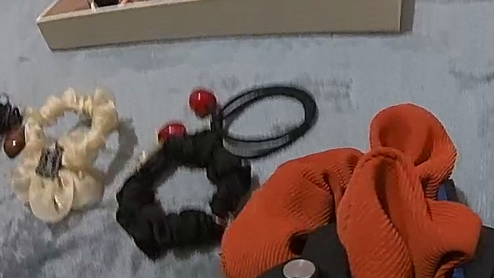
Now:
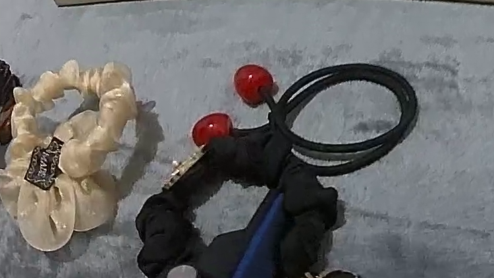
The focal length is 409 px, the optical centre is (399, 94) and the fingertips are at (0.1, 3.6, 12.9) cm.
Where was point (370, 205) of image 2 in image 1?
[274, 179]
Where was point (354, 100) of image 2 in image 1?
[273, 110]
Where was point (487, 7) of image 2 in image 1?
[383, 36]
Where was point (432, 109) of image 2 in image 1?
[328, 113]
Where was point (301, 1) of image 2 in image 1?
[243, 41]
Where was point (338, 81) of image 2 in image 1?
[263, 97]
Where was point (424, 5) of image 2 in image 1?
[334, 38]
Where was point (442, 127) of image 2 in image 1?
[334, 125]
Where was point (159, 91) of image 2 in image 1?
[135, 111]
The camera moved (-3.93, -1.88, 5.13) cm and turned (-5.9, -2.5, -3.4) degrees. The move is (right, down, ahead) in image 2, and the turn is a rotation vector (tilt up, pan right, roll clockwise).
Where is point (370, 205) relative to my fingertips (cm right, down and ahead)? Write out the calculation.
Match in image 1: (274, 179)
Lens distortion: too large to triangulate
Depth ≈ 12.7 cm
Right of the camera ≈ -0.9 cm
Down from the camera ≈ 3.6 cm
From the fingertips = (right, down, depth) − fingertips = (-0.9, 3.6, 12.7) − (0.1, 3.6, 12.9) = (-1.0, 0.0, -0.2) cm
Between the fingers? yes
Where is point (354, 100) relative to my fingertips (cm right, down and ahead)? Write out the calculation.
Match in image 1: (273, 110)
Lens distortion: too large to triangulate
Depth ≈ 15.7 cm
Right of the camera = (x − centre x) × depth / focal length = (354 − 399) × 15.7 / 409 = -1.7 cm
Down from the camera = (y − centre y) × depth / focal length = (100 − 94) × 15.7 / 409 = 0.2 cm
From the fingertips = (right, down, depth) − fingertips = (-1.7, 0.2, 15.7) − (0.1, 3.6, 12.9) = (-1.8, -3.4, 2.8) cm
Between the fingers? no
